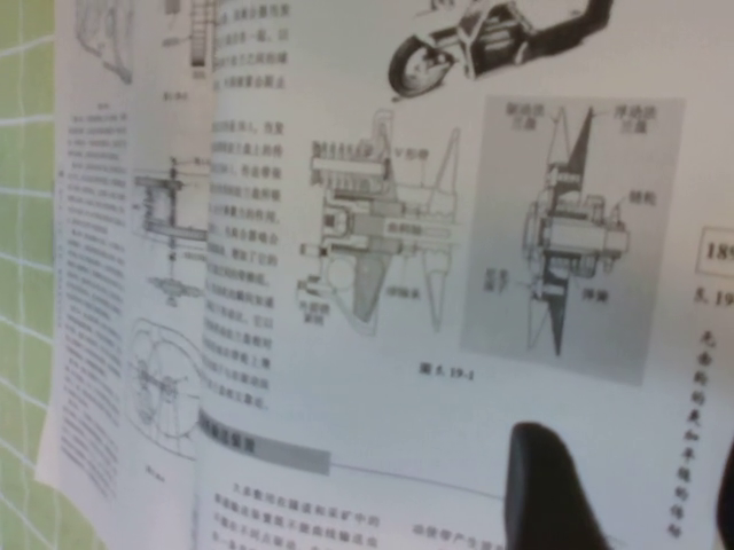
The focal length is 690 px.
Of the two, pixel column 543, row 509 and pixel column 557, row 262, the farther is pixel column 557, row 262.
Of the two, pixel column 570, row 529 and pixel column 48, row 114, the farther is pixel column 48, row 114.
Seen from the camera, pixel column 522, row 410 lies at a depth of 5.6 inches.
Pixel column 676, row 347 sits 5.0 inches from the camera.
Measured from the camera, pixel column 556, row 359 is 5.4 inches away.
As the crow flies, pixel column 556, row 359 to pixel column 48, row 114 is 10.6 inches.
